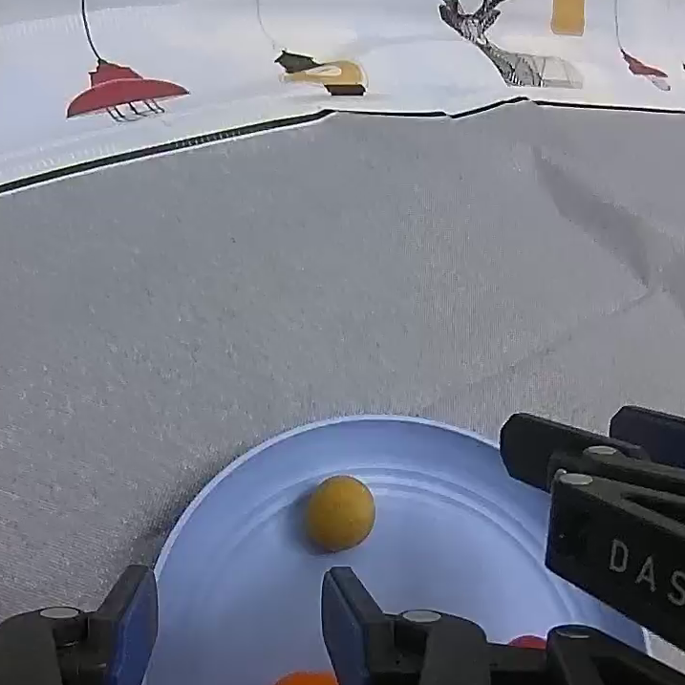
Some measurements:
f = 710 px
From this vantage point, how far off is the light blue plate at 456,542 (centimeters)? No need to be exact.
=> The camera is 28 centimeters from the light blue plate at 456,542.
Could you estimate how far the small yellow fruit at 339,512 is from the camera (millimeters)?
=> Roughly 262 millimeters from the viewpoint.
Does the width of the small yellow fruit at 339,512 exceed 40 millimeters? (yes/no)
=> no
